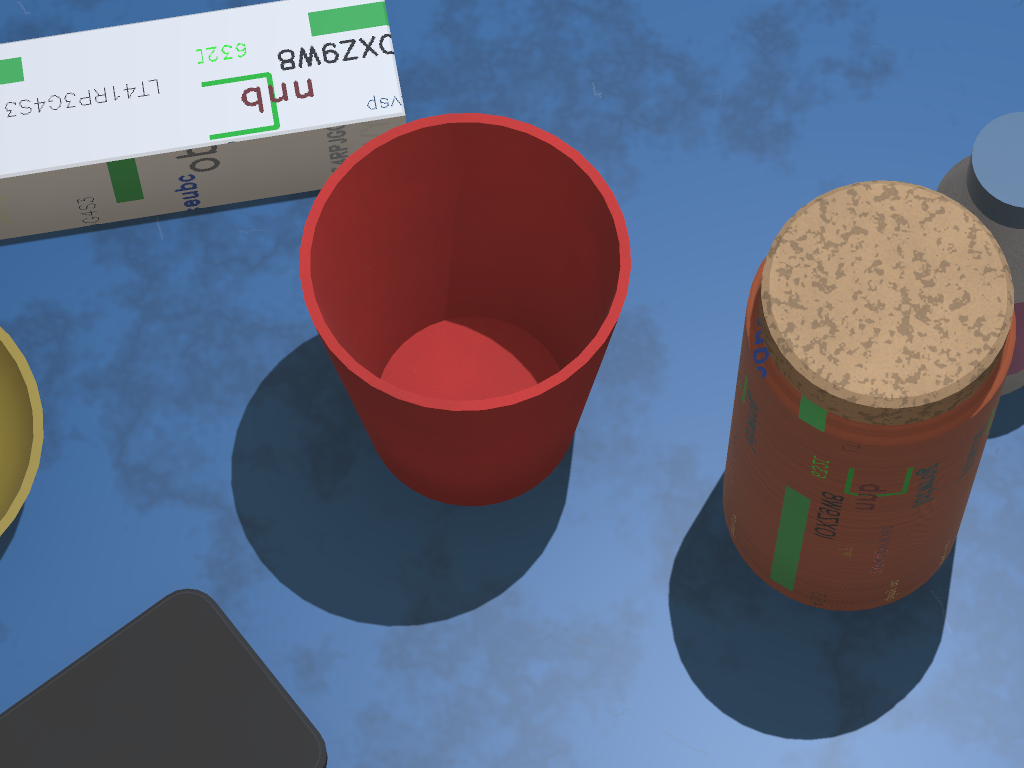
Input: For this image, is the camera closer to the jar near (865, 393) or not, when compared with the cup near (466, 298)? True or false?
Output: True
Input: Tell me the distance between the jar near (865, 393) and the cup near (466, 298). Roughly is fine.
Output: approx 0.20 meters
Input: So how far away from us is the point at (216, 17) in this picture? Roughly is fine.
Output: The point at (216, 17) sits about 1.03 meters away.
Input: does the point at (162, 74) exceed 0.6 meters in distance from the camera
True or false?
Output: True
